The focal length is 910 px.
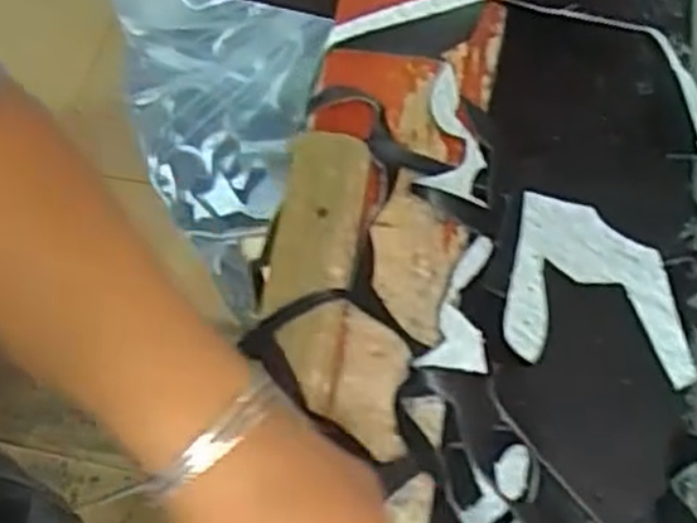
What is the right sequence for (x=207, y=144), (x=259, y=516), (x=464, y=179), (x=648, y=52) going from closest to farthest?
(x=259, y=516)
(x=464, y=179)
(x=648, y=52)
(x=207, y=144)

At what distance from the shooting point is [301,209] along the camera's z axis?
19.20 inches

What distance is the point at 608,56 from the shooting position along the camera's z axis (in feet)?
2.002

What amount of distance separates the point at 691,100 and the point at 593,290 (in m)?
0.144

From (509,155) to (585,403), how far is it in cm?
15.4

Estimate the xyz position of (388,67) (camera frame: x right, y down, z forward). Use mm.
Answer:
(26, -124, 574)

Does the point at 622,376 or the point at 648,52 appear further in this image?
the point at 648,52

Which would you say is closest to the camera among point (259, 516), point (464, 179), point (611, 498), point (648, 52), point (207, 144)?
point (259, 516)

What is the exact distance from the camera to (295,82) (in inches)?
39.87

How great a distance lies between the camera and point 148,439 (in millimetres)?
347

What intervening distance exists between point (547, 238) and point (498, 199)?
3.7cm

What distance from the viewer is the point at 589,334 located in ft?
1.685

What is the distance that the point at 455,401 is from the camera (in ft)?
1.585

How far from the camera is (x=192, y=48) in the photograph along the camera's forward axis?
0.994 m

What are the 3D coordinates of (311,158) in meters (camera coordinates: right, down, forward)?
(-0.020, -0.057, 0.498)

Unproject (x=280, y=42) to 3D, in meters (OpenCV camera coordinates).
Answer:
(-0.072, -0.230, 0.947)

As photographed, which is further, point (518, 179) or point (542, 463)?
point (518, 179)

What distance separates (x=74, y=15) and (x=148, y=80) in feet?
2.705

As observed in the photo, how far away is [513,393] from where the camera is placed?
48.9 centimetres

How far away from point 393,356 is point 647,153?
0.220m

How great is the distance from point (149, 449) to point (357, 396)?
15.7cm

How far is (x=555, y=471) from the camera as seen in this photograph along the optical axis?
481mm

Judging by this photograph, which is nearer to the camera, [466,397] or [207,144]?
[466,397]
